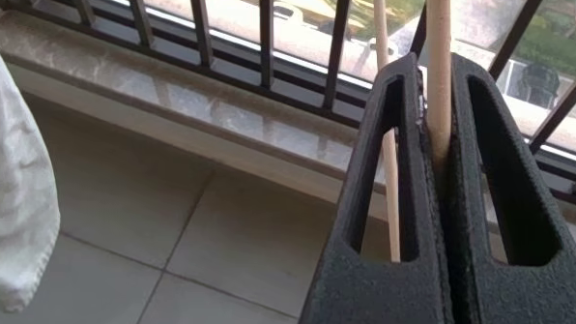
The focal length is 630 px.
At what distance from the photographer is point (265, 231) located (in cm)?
145.8

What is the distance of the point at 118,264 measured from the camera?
4.703 feet

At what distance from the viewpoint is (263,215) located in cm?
147.3

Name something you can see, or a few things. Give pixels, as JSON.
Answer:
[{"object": "thin white hanger", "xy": [437, 37]}]

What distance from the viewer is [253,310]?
55.07 inches

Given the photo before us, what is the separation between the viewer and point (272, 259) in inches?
56.59
